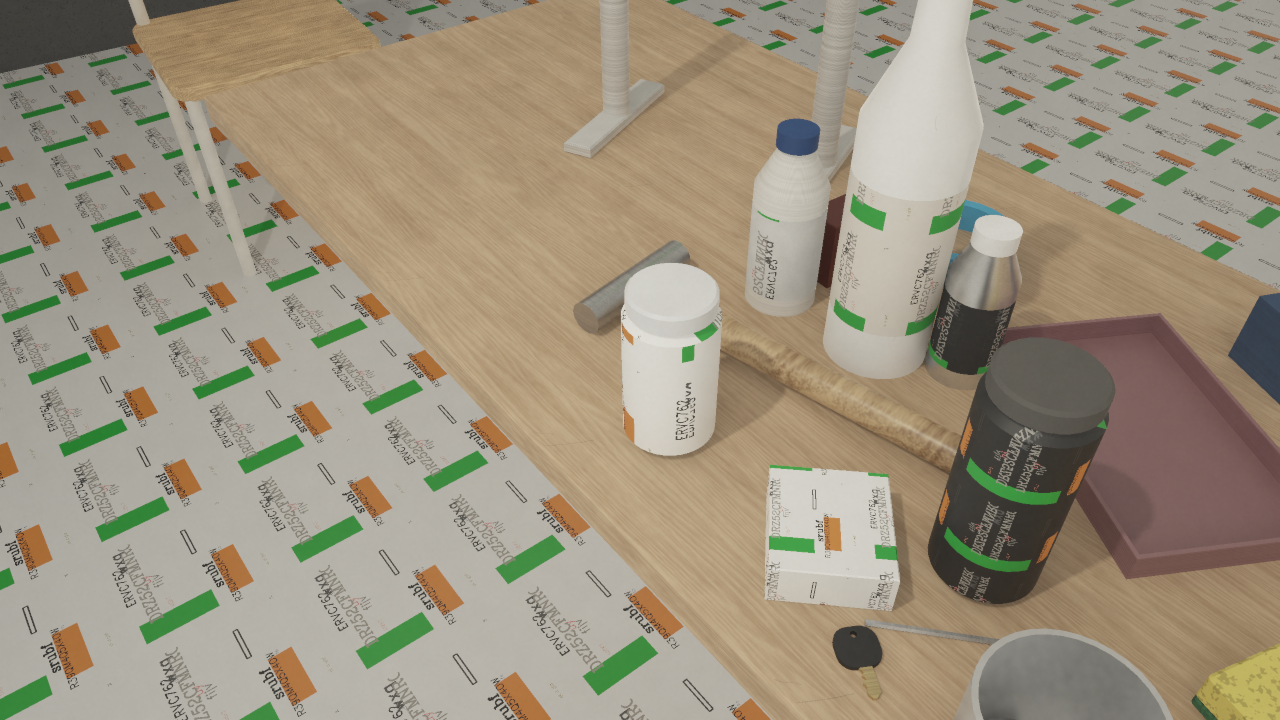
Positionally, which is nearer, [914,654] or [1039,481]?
[1039,481]

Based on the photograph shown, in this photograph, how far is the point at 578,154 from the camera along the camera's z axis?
0.934m

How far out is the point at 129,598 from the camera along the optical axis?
5.046ft

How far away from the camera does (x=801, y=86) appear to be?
3.442ft

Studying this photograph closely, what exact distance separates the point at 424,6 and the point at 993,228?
318.7 centimetres

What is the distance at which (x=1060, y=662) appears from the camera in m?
0.453

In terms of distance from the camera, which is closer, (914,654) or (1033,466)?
(1033,466)

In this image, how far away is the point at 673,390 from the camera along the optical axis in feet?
1.933

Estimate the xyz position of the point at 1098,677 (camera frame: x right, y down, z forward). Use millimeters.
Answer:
(214, 148, 445)

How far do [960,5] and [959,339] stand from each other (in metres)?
0.224

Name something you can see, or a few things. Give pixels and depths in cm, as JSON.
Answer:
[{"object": "hammer", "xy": [790, 370], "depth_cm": 66.9}]

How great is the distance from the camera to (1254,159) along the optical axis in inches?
101.34

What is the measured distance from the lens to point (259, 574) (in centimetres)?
157.2

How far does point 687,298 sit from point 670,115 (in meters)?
0.483

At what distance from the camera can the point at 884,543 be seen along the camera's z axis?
21.42 inches

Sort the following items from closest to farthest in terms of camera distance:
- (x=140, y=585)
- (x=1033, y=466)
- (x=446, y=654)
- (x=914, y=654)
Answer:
(x=1033, y=466)
(x=914, y=654)
(x=446, y=654)
(x=140, y=585)

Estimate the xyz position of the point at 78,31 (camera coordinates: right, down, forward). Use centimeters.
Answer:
(-180.2, -105.4, 306.3)

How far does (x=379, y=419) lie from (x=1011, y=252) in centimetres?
144.5
